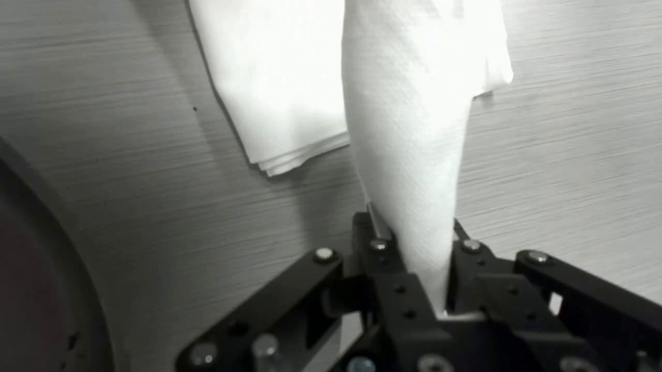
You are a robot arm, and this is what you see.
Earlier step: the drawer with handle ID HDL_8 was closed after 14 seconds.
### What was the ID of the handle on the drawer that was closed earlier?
HDL_8

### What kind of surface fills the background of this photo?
A grey surface with fine streaks

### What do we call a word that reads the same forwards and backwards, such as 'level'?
It is called a palindrome.

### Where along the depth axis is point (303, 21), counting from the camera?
21.6 cm.

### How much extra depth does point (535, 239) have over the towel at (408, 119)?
17.6 cm.

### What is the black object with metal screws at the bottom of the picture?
A robot gripper

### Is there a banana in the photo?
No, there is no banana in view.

